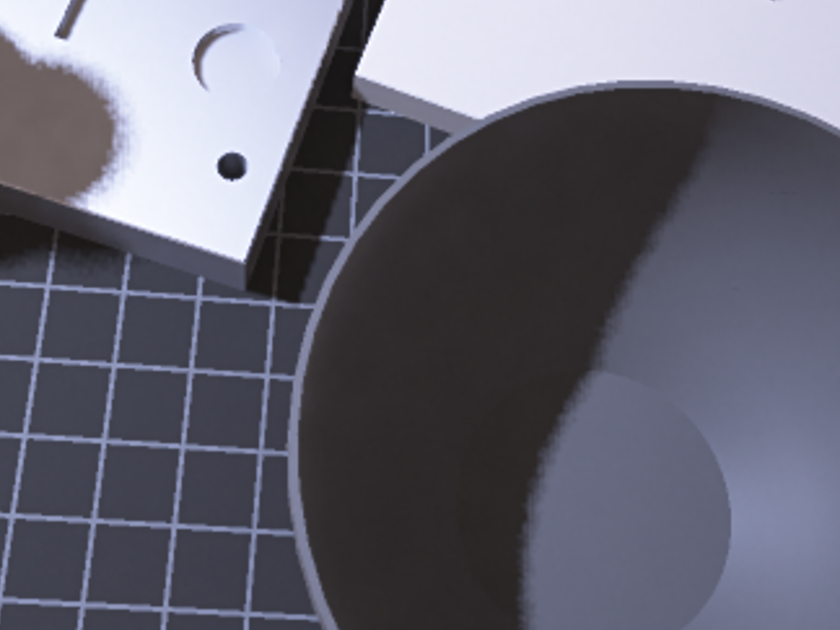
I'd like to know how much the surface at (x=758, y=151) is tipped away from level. 85°.
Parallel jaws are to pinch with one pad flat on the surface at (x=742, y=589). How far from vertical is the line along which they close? 36°.
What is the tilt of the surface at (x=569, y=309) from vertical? 53°.
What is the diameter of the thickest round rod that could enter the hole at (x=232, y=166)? 0.7 cm.
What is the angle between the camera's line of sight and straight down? 18°.
